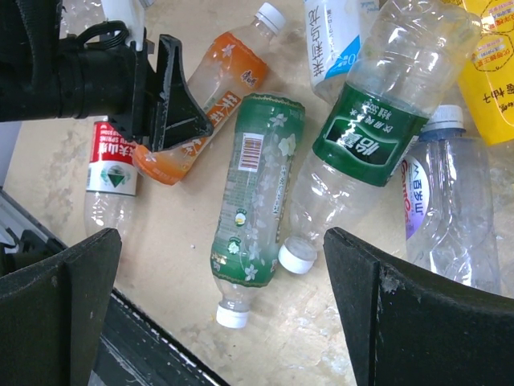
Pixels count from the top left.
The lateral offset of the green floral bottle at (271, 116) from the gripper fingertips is 43 mm right.
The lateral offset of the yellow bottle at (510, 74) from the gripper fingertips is 184 mm right.
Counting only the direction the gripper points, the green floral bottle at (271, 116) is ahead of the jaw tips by 165 mm.
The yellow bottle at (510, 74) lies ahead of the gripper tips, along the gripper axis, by 116 mm.
